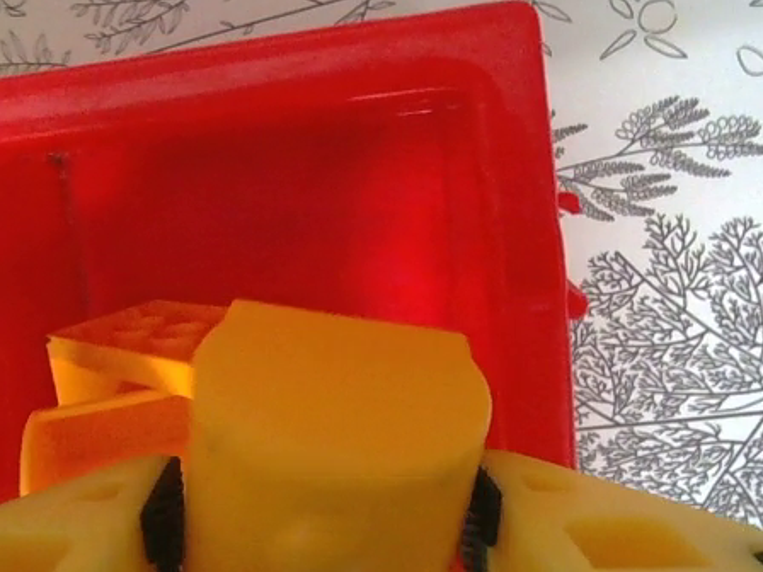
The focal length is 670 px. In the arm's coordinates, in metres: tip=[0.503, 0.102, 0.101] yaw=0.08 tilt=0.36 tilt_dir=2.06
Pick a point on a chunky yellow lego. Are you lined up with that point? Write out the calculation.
Chunky yellow lego: pixel (332, 404)
Going straight down, the gripper lands at: (320, 484)
Offset right in the image: about 0.004 m
Offset up in the image: about 0.018 m
Image right, in the arm's axes = (cos(yaw), sin(yaw)) = (cos(0.08), sin(0.08)) = (0.997, 0.080)
Image up, in the arm's axes = (-sin(yaw), cos(yaw)) = (-0.080, 0.997)
Move = offset right * image right + offset up * image up = 0.004 * (0.997, 0.080) + 0.018 * (-0.080, 0.997) = (0.003, 0.018) m
Goal = tip + move = (0.503, 0.102) + (0.003, 0.018) = (0.506, 0.120) m
Length of the move = sqrt(0.003^2 + 0.018^2) = 0.018 m
Lined up (within 0.02 m)? 0.018 < 0.02, so yes
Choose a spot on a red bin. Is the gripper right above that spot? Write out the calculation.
Red bin: pixel (273, 164)
Going straight down, the gripper lands at: (320, 484)
Offset right in the image: about -0.021 m
Offset up in the image: about 0.044 m
Image right, in the arm's axes = (cos(yaw), sin(yaw)) = (cos(0.08), sin(0.08)) = (0.997, 0.080)
Image up, in the arm's axes = (-sin(yaw), cos(yaw)) = (-0.080, 0.997)
Move = offset right * image right + offset up * image up = -0.021 * (0.997, 0.080) + 0.044 * (-0.080, 0.997) = (-0.024, 0.042) m
Goal = tip + move = (0.503, 0.102) + (-0.024, 0.042) = (0.479, 0.144) m
Length of the move = sqrt((-0.024)^2 + 0.042^2) = 0.048 m
Lined up (within 0.02 m)? 0.048 >= 0.02, so no
